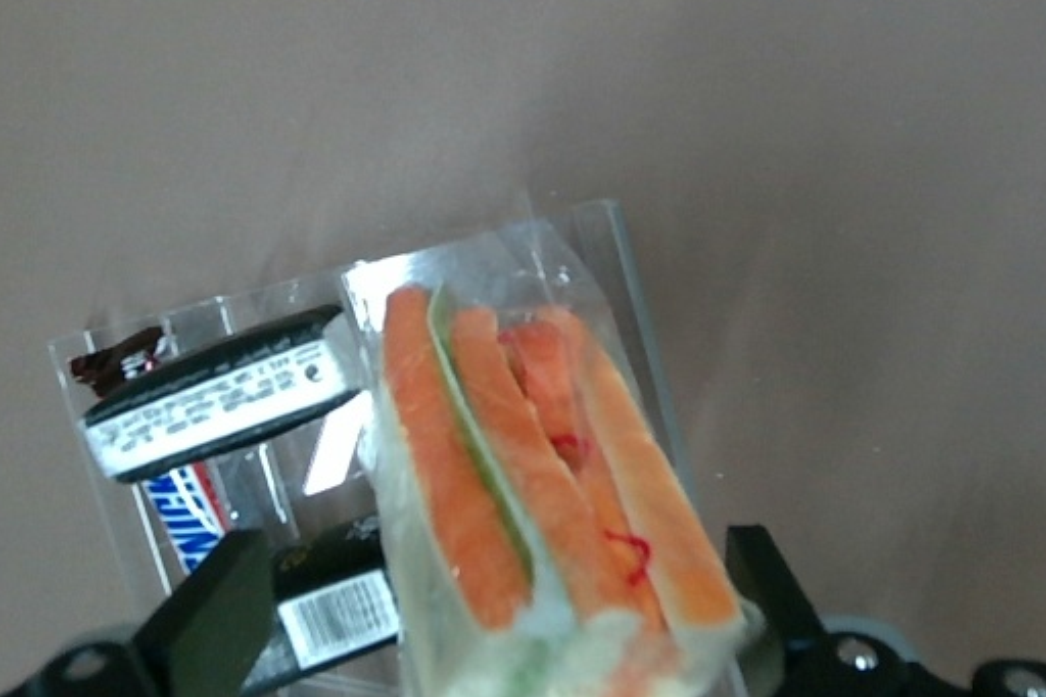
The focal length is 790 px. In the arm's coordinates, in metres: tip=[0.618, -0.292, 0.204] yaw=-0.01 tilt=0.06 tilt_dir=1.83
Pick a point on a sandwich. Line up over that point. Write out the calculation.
Sandwich: at (548, 487)
Spot straight below the gripper: (505, 535)
Offset right in the picture ≈ 0.009 m
Offset up in the picture ≈ 0.016 m
Picture right, in the arm's axes = (cos(yaw), sin(yaw)) = (cos(-0.01), sin(-0.01)) = (1.000, -0.010)
Picture up, in the arm's axes = (-sin(yaw), cos(yaw)) = (0.010, 1.000)
Move = offset right × picture right + offset up × picture up = 0.009 × (1.000, -0.010) + 0.016 × (0.010, 1.000) = (0.009, 0.016) m
Target = tip + move = (0.618, -0.292) + (0.009, 0.016) = (0.627, -0.276) m
Length of the move = √(0.009² + 0.016²) = 0.018 m
Lined up to begin with (within 0.02 m)? 0.018 < 0.02, so yes
